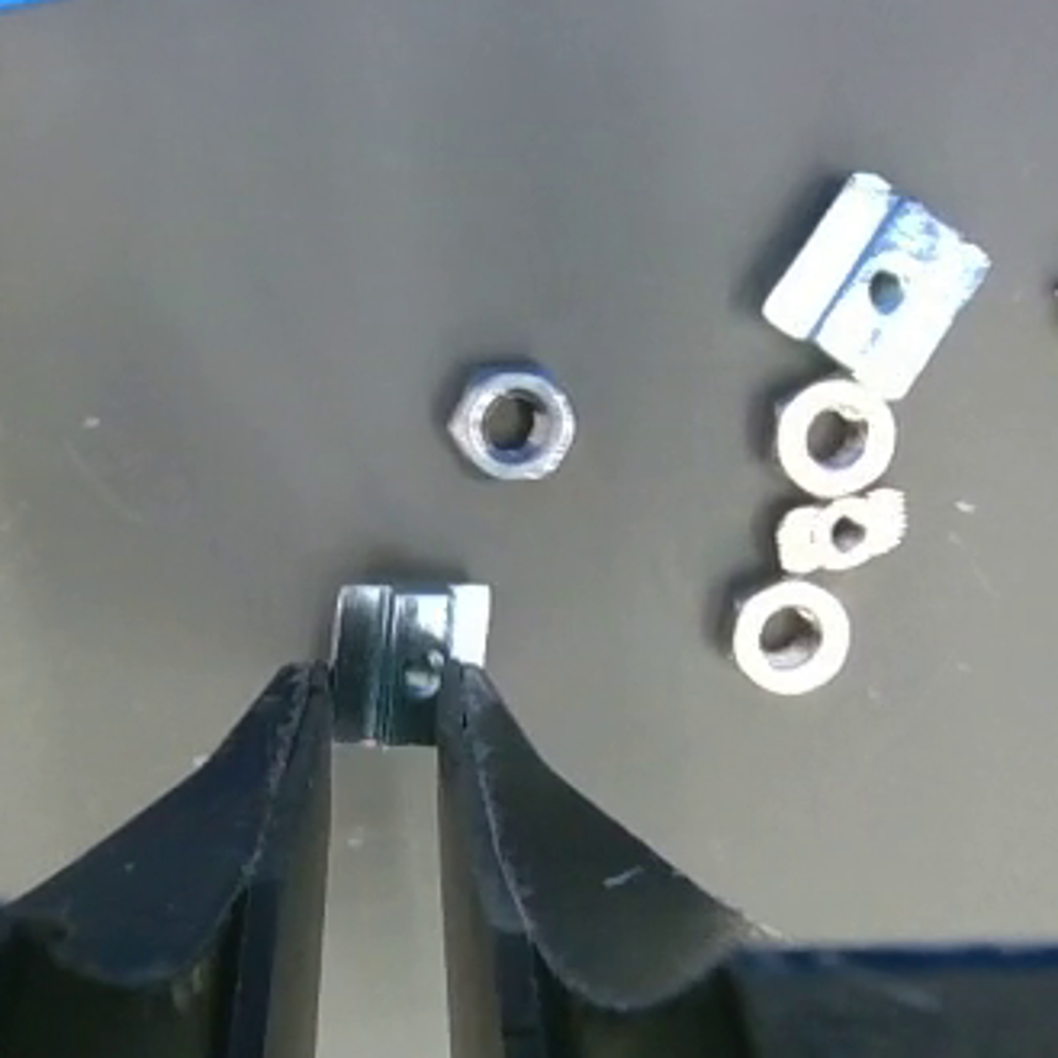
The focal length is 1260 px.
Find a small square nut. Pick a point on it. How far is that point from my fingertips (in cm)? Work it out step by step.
Where the fingertips would meet: at (381, 694), depth ≈ 14.9 cm
Small square nut: at (413, 638), depth ≈ 15.2 cm
Forward = object depth - fingertip depth = 15.2 - 14.9 = 0.3 cm
Right of the fingertips ≈ 0.4 cm
Down from the fingertips ≈ -0.6 cm
Distance = √(forward² + right² + down²) = √(0.3² + 0.4² + (-0.6)²) = 0.8 cm
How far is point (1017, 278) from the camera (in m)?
0.151
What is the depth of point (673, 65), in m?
0.144
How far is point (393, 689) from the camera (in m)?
0.153
